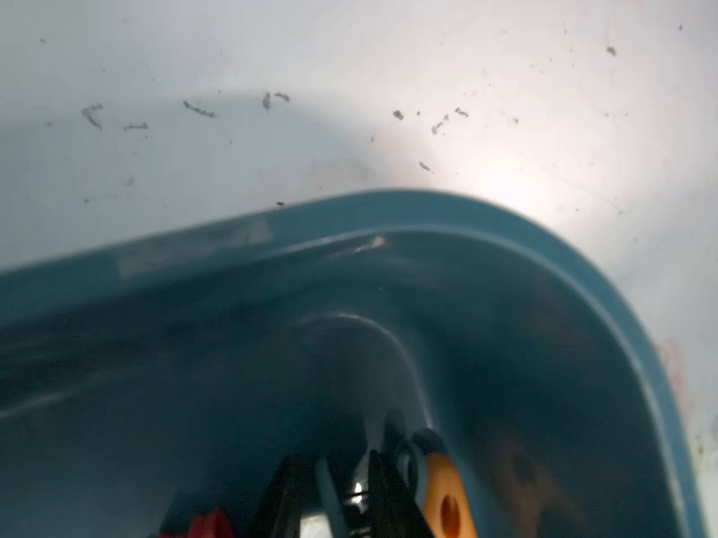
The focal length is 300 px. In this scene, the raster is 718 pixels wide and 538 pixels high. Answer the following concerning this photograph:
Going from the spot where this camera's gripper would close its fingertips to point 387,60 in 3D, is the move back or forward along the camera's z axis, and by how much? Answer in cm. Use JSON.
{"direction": "forward", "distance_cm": 2.1}

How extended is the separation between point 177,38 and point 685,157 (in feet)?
0.697

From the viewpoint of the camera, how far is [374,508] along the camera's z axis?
78 mm

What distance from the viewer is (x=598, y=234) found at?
0.447ft

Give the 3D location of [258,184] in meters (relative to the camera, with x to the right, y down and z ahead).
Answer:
(-0.033, -0.025, 0.098)

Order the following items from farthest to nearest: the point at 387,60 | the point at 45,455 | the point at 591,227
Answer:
the point at 591,227 → the point at 387,60 → the point at 45,455

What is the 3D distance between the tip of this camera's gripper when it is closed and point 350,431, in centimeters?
0.9

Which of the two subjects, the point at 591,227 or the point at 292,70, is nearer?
the point at 292,70

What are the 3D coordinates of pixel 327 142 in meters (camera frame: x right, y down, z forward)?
(-0.011, -0.040, 0.105)

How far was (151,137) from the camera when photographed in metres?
0.089

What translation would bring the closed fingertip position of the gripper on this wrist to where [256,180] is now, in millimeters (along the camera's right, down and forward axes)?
(-26, -82, 5)

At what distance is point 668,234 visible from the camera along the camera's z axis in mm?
148

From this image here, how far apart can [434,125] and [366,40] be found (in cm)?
3.6

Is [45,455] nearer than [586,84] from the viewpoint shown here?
Yes

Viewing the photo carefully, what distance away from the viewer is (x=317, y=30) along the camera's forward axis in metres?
0.106

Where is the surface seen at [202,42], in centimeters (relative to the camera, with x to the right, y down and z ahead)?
(-5.0, -6.6, 9.5)

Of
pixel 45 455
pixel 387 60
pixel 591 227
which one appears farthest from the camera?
pixel 591 227

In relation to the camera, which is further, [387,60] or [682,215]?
[682,215]

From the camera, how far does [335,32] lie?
10.8 cm

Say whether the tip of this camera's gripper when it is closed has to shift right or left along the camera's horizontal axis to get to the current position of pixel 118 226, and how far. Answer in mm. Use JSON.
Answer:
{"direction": "left", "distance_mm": 64}

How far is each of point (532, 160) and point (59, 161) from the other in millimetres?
162

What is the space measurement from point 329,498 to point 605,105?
0.594ft

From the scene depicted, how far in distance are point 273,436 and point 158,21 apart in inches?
4.94

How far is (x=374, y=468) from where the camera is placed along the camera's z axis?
82 millimetres

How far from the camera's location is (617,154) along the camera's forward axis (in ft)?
0.463

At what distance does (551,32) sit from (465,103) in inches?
1.99

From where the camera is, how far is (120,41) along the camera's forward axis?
8.8cm
